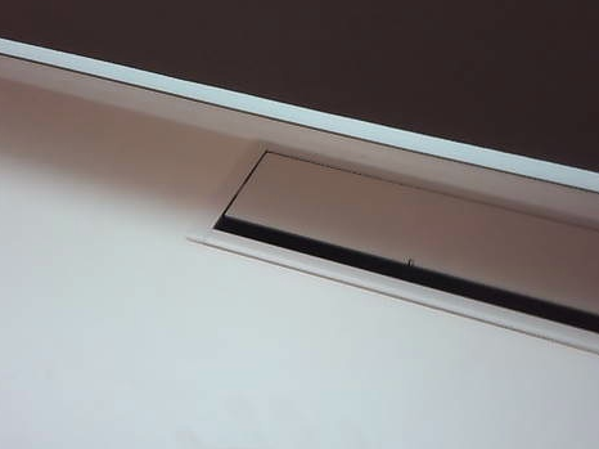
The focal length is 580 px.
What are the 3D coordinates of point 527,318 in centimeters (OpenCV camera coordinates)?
(12.8, 5.3, 32.6)

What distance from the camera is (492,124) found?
0.400 meters

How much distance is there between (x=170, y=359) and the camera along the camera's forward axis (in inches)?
11.54

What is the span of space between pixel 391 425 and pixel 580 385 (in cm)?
10.4

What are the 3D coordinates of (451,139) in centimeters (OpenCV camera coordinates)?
(10.8, -6.0, 41.7)

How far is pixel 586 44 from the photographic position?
0.351 meters

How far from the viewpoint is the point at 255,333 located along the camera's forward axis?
0.308 meters

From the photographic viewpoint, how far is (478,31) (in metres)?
0.367

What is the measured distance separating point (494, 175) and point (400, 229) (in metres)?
0.099

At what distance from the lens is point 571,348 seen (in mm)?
313

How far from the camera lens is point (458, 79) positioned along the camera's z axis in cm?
38.8

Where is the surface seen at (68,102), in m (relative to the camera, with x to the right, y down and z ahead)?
(-0.180, -0.095, 0.466)

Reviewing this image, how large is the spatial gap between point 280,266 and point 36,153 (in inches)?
7.85

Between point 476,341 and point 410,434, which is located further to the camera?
point 476,341

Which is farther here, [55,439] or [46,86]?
[46,86]

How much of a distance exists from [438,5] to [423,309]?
0.186 meters

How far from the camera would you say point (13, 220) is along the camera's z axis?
0.362 meters

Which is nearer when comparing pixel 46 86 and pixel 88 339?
pixel 88 339

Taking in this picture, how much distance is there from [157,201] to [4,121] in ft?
0.491

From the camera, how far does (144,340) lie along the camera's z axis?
30.1 centimetres

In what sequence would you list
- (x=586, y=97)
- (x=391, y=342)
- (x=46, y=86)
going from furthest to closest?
(x=46, y=86)
(x=586, y=97)
(x=391, y=342)

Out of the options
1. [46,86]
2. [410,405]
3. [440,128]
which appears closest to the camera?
[410,405]

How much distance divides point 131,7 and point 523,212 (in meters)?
0.313
